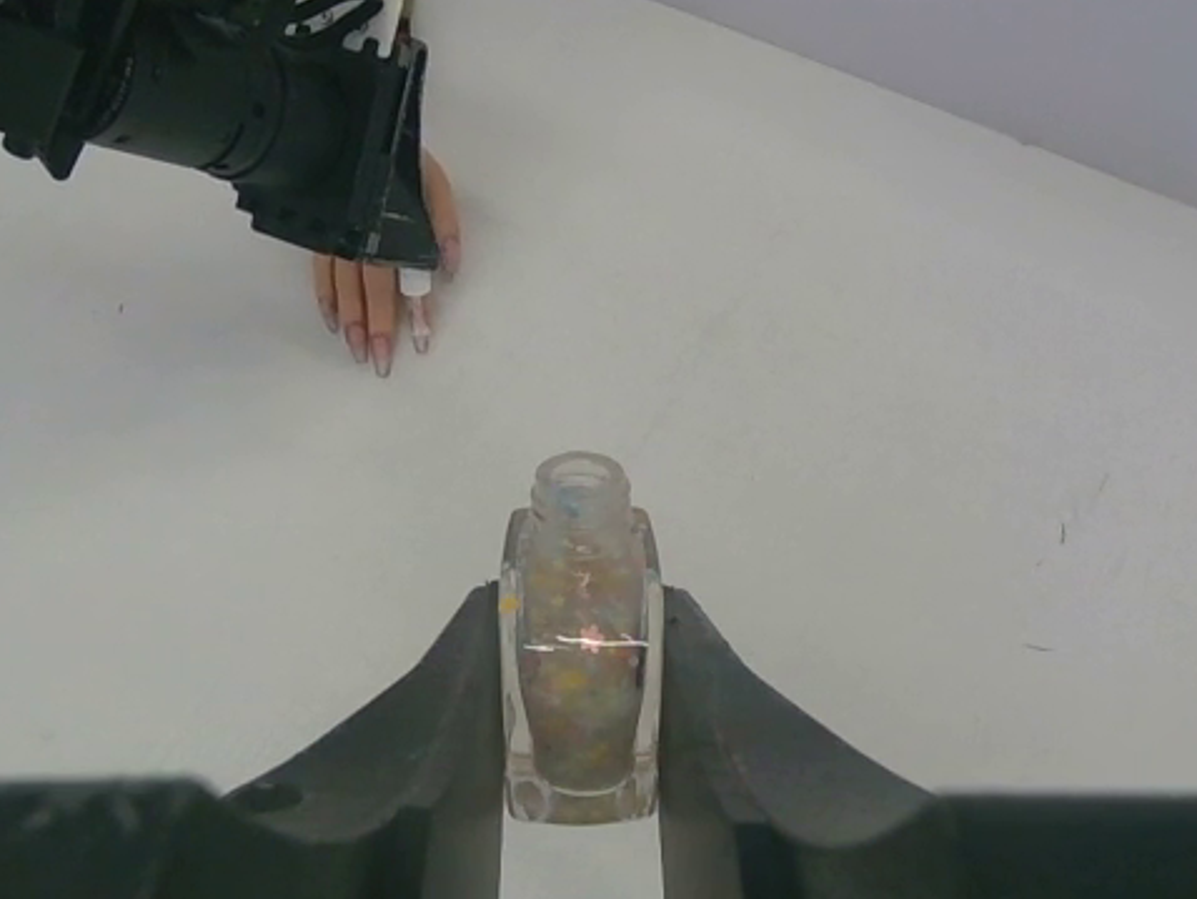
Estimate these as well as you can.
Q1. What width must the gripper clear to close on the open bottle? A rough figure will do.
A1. Something like 0.02 m.

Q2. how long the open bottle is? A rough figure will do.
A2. It's 0.05 m long.

